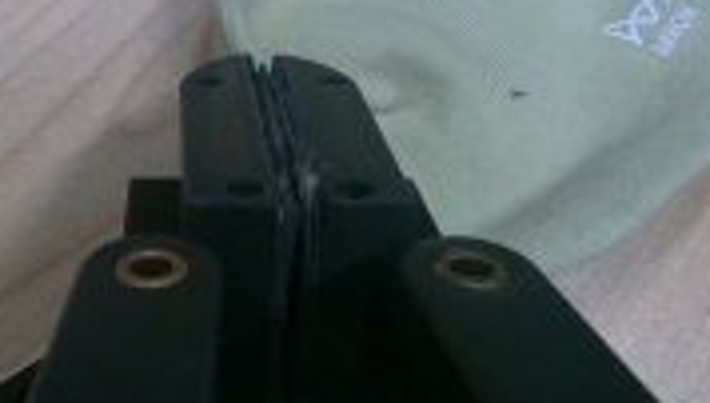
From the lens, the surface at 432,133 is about 0.109 meters away.
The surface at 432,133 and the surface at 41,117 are 0.050 meters apart.
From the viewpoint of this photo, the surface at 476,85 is 0.114 meters away.
